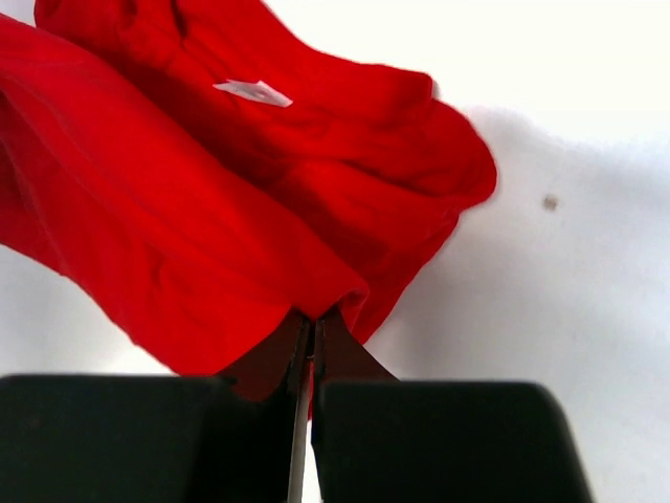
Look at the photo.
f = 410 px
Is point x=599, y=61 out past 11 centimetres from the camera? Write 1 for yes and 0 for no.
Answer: 1
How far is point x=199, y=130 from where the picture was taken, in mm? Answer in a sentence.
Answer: Point x=199, y=130 appears at a camera distance of 200 millimetres.
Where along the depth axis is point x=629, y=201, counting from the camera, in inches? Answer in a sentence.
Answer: The camera sees point x=629, y=201 at a depth of 6.6 inches.
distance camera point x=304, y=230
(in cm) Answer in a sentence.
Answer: Point x=304, y=230 has a depth from the camera of 15.1 centimetres.
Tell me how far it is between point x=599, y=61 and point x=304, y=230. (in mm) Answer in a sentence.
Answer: The actual distance between point x=599, y=61 and point x=304, y=230 is close to 131 millimetres.
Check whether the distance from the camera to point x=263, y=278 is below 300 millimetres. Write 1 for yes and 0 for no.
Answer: 1
